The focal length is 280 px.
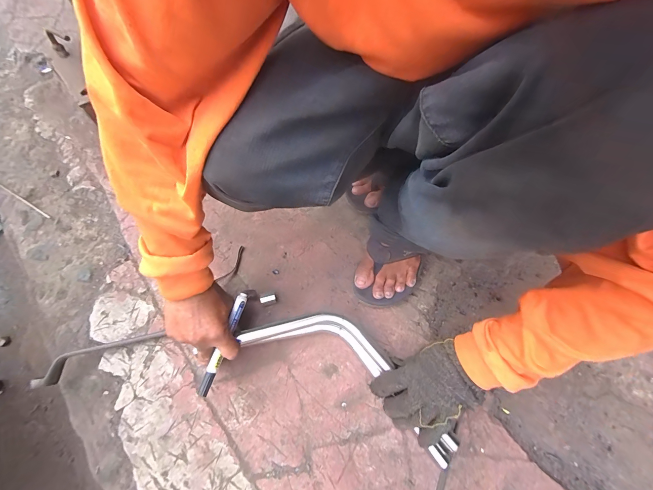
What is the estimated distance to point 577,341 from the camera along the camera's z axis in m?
0.26

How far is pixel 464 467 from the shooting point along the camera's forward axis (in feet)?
1.29

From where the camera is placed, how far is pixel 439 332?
490 millimetres

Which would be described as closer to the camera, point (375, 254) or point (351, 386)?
point (351, 386)

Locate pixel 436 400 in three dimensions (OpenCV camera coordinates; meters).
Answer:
(0.136, 0.194, 0.353)

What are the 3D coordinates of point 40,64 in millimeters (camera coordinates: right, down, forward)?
(-734, -465, 729)

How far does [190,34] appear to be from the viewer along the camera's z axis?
215 mm

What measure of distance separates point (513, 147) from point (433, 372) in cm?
30.2

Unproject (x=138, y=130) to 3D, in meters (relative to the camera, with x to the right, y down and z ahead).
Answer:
(-0.156, -0.095, 0.236)

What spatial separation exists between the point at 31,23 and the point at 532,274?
1434 mm

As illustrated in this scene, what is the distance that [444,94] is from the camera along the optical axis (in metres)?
0.18

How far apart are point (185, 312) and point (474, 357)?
36.8 cm

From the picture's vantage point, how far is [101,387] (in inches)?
17.14

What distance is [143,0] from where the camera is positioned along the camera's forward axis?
196 mm

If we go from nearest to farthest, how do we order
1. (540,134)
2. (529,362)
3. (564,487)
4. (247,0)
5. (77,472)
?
(540,134)
(247,0)
(529,362)
(564,487)
(77,472)

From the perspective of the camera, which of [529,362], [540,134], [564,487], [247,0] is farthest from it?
[564,487]

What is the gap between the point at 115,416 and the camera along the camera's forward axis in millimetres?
411

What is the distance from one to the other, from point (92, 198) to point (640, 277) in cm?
79.7

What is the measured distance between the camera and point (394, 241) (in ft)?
1.57

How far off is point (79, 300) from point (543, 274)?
837mm

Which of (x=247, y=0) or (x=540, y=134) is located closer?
(x=540, y=134)

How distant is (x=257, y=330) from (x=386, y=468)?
0.26m
